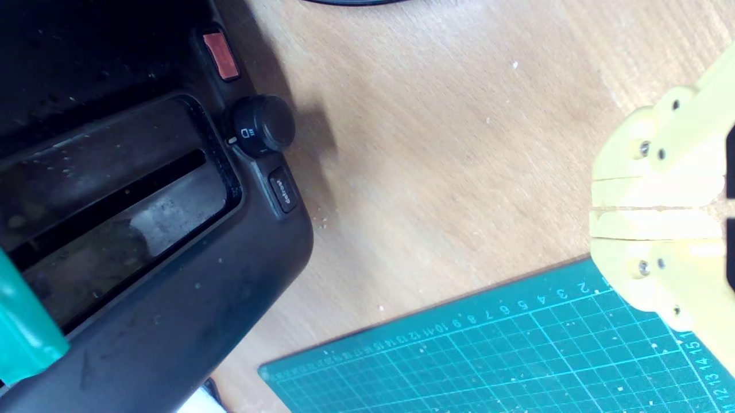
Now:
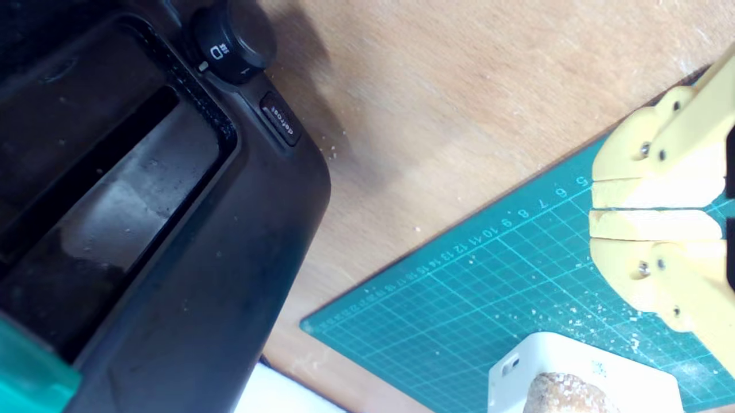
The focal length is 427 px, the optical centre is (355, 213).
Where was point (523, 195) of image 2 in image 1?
[474, 303]
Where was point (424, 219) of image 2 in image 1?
[388, 300]
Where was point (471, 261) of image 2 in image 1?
[421, 350]
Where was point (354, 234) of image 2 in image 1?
[326, 297]
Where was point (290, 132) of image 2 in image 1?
[288, 201]
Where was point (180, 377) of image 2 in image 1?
[135, 375]
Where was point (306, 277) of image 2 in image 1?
[276, 325]
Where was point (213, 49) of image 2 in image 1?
[243, 130]
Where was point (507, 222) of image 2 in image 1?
[457, 323]
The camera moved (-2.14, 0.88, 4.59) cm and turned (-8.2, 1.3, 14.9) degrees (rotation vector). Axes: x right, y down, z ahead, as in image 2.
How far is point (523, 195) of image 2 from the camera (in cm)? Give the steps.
Match in image 1: (474, 303)
Lens distortion: small
With the camera's turn undone = (474, 303) rotated by (8.2, -1.3, -14.9) degrees = (473, 209)
Disparity in x = 473 − 523 = -50 px
Pixels from centre = 473 − 355 = 118 px
Depth = (focal length × move right − pixels from centre × move ahead) / disparity = (427 × (-2.14) − 118 × 4.59) / (-50) = (-913.78 − 541.62) / (-50) = -1455.4 / (-50) = 29.1 cm
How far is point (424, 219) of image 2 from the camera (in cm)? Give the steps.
Match in image 1: (388, 300)
Lens distortion: small
With the camera's turn undone = (388, 300) rotated by (8.2, -1.3, -14.9) degrees = (391, 228)
Disparity in x = 391 − 424 = -33 px
Pixels from centre = 391 − 355 = 36 px
Depth = (focal length × move right − pixels from centre × move ahead) / disparity = (427 × (-2.14) − 36 × 4.59) / (-33) = (-913.78 − 165.24) / (-33) = -1079.02 / (-33) = 32.7 cm
